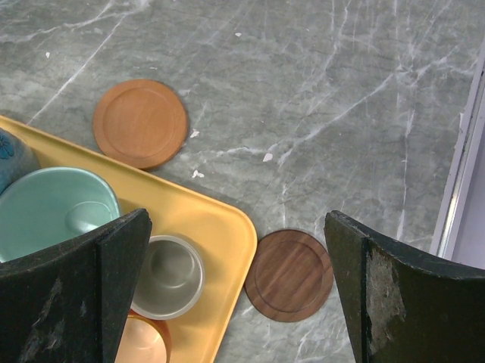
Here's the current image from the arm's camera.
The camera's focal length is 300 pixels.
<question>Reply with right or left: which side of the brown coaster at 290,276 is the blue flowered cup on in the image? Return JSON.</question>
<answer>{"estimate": "left"}</answer>
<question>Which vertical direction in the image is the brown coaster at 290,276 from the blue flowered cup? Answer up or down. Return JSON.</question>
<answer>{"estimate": "down"}</answer>
